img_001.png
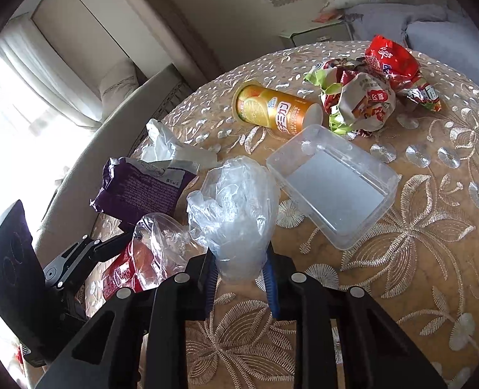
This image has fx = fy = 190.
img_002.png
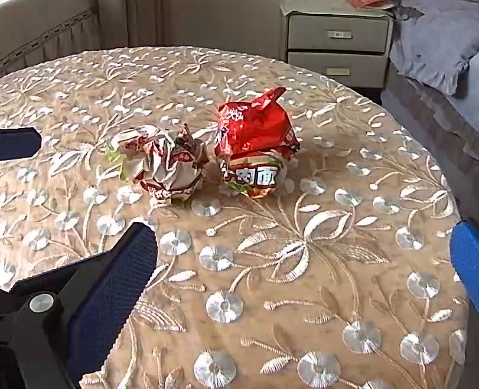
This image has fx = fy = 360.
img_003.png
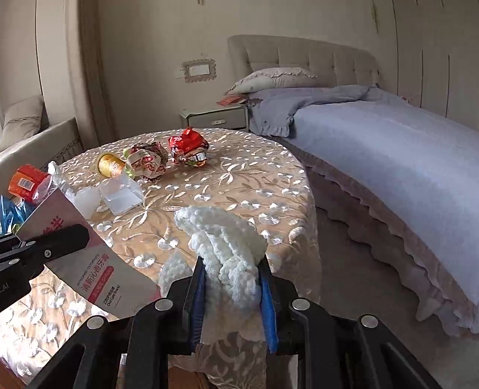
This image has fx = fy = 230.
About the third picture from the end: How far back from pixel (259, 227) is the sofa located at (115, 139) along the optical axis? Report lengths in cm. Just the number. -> 37.4
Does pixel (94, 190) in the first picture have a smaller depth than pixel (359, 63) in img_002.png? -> Yes.
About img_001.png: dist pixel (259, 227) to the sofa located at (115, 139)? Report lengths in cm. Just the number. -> 56.6
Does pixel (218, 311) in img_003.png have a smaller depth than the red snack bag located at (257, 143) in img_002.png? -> Yes.
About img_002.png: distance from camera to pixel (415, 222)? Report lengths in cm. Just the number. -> 28.2
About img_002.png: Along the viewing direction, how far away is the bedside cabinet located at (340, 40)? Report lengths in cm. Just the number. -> 138.9
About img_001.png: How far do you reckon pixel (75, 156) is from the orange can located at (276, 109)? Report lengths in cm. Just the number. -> 132.8
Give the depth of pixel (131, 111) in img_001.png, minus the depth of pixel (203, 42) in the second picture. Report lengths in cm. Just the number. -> -117.2
